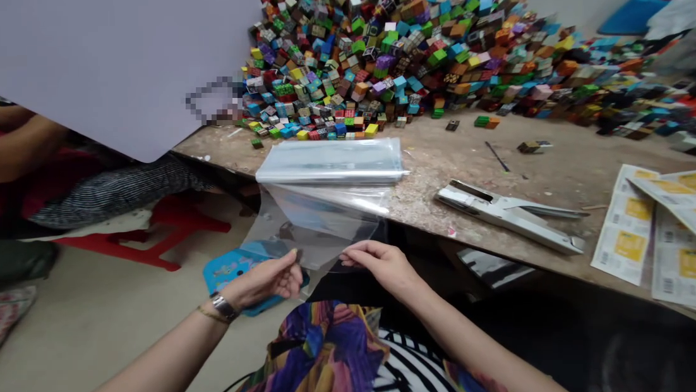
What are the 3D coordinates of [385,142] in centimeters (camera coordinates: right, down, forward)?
(7.7, -14.5, 41.1)

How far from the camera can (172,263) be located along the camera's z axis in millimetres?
1003

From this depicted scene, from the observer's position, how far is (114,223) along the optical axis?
659mm

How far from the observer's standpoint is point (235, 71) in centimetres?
61.8

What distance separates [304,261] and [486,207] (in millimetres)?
303

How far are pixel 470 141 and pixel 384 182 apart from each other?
244 mm

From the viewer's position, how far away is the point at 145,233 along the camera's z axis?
1181 millimetres

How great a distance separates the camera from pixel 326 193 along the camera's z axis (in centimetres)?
35.7

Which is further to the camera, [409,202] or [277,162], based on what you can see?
[277,162]

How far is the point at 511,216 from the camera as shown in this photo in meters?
0.294

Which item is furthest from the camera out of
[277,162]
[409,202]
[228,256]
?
[228,256]

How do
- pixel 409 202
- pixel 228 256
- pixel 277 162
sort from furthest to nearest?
pixel 228 256
pixel 277 162
pixel 409 202

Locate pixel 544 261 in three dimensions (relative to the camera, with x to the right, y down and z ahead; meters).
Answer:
(0.257, 0.113, 0.282)

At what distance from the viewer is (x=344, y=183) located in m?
0.369

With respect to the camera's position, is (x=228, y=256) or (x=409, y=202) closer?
(x=409, y=202)

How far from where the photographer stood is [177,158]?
0.621m

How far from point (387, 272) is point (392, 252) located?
3.7 centimetres

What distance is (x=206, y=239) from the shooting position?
1.097 m

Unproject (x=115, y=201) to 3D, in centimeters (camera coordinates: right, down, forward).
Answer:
(-73.6, 2.2, 58.5)

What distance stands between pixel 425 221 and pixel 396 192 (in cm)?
7.8

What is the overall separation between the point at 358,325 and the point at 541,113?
0.652 metres

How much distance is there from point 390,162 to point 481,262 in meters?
0.743
